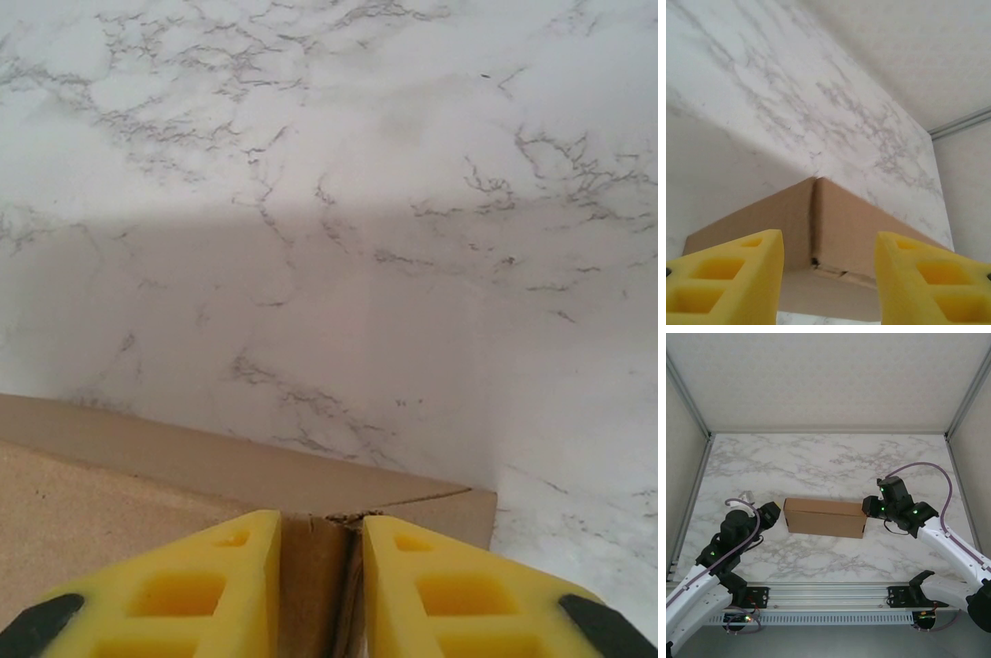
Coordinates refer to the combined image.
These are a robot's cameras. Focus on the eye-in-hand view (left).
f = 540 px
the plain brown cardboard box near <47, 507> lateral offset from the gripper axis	66 mm left
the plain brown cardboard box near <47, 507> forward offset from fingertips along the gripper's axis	28 mm
